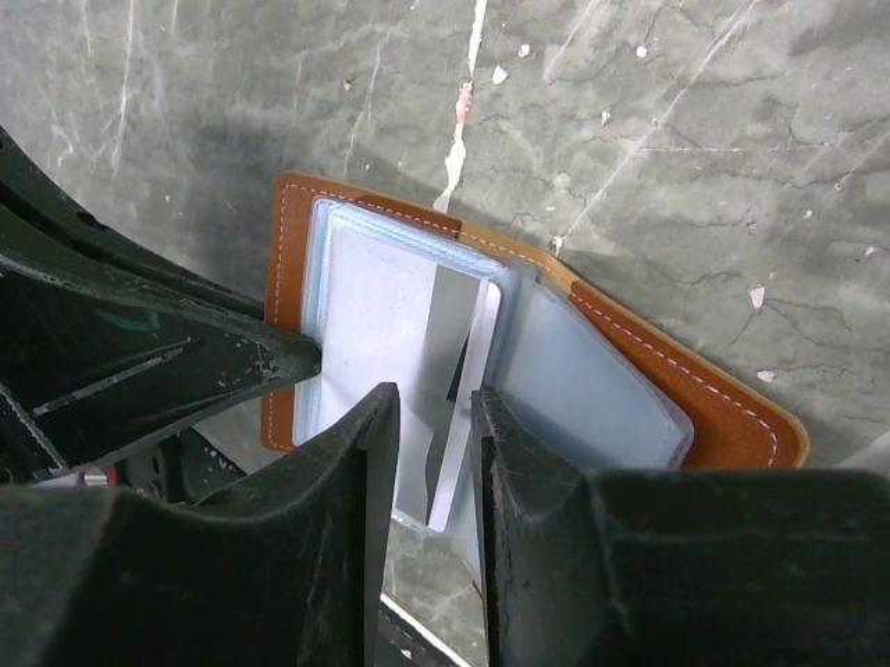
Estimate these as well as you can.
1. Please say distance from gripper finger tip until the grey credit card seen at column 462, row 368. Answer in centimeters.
1 cm
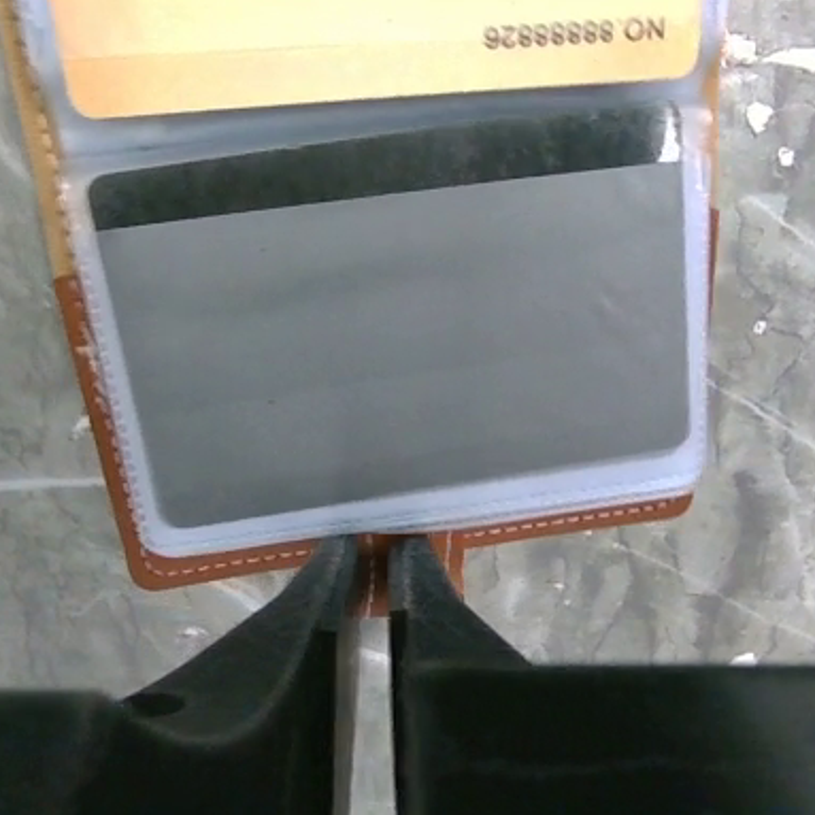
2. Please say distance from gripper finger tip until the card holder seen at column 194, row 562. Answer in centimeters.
4 cm
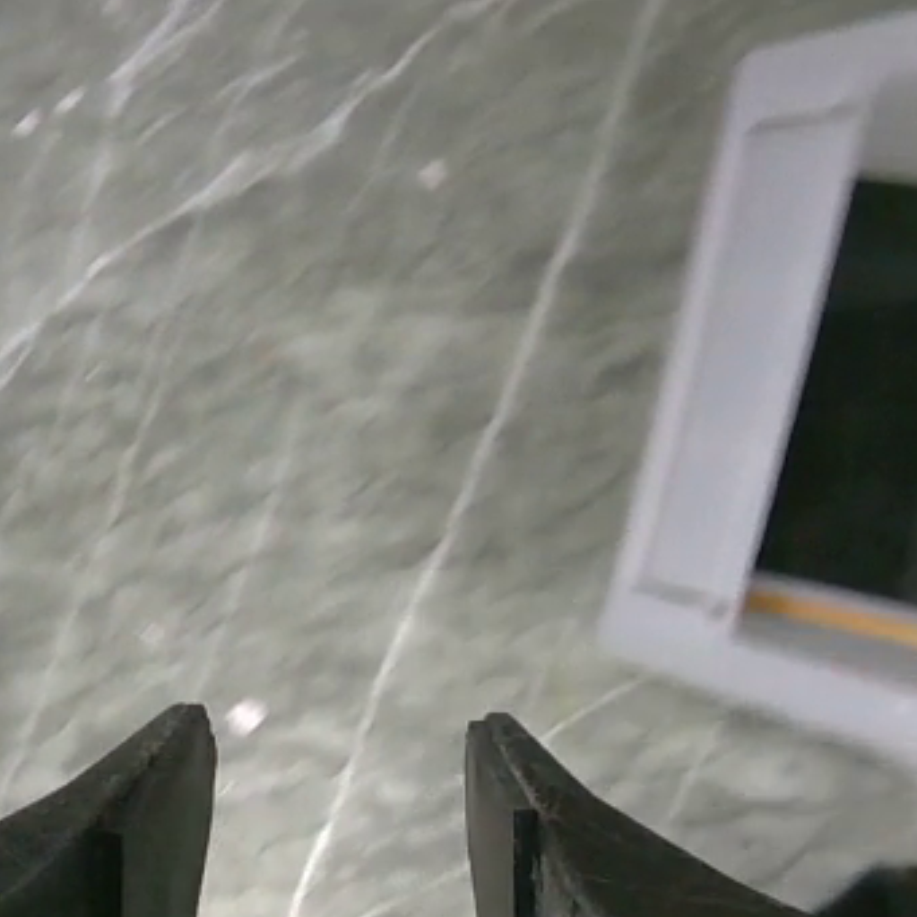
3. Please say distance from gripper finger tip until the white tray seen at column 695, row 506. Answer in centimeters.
9 cm
